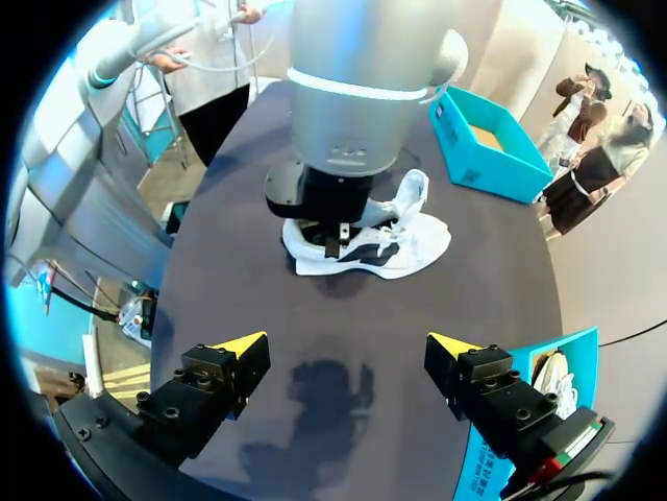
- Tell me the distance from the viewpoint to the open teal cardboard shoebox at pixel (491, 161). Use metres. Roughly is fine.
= 0.39
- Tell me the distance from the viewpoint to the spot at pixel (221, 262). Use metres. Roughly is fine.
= 0.37
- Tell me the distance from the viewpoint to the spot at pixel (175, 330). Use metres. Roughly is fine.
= 0.31
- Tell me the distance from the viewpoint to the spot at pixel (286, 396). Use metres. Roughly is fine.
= 0.29
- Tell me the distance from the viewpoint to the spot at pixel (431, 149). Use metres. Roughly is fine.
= 0.54
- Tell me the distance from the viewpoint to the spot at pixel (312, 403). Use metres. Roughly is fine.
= 0.29
